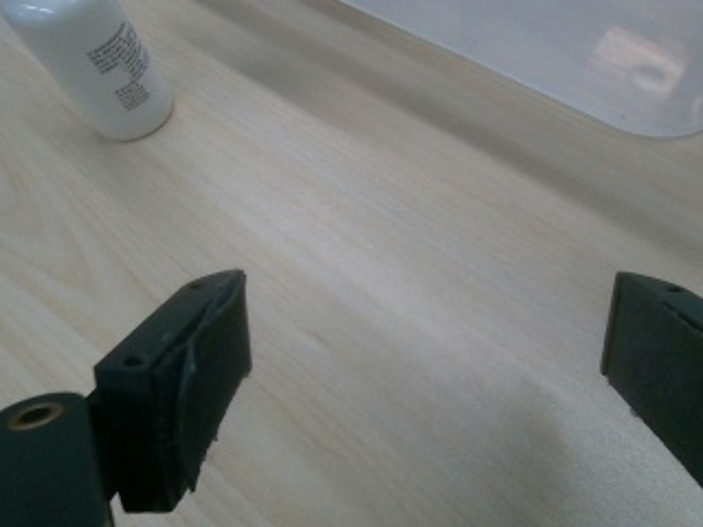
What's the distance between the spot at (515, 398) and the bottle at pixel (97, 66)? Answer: The real-world distance between the spot at (515, 398) and the bottle at pixel (97, 66) is approximately 16.1 cm.
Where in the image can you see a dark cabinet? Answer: I can't find the dark cabinet in this picture.
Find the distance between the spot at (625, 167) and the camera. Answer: The z-distance from the camera to the spot at (625, 167) is 15.4 cm.
